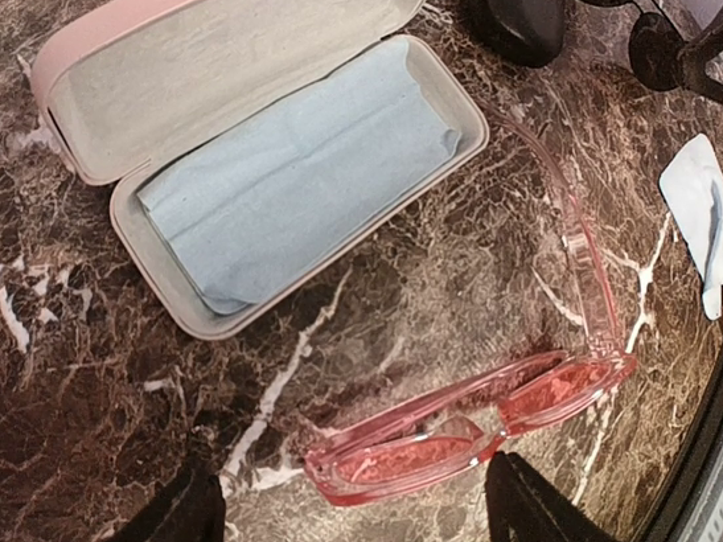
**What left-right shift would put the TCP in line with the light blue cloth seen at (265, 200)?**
Left by 0.034 m.

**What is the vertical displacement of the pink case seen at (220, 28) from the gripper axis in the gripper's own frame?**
Up by 0.096 m.

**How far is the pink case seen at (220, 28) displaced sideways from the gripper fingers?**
Left by 0.045 m.

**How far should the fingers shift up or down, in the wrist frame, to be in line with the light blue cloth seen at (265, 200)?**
Up by 0.031 m.

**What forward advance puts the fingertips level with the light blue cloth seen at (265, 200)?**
0.102 m.

